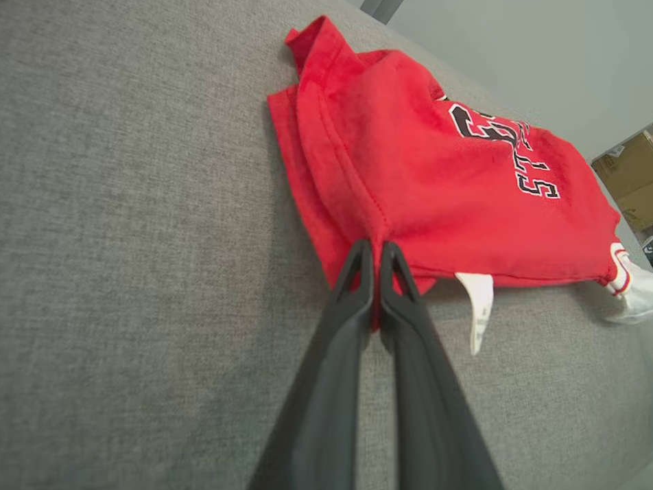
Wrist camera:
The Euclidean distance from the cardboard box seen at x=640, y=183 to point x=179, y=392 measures 49 inches.
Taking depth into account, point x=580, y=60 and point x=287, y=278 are 34 inches apart.
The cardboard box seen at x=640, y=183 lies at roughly 34 inches from the camera.
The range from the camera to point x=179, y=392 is 5 inches.
